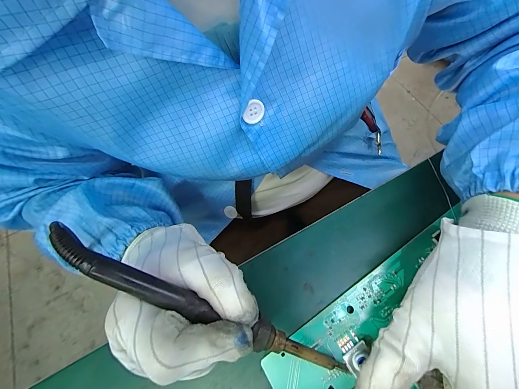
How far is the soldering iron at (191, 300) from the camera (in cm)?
16.5
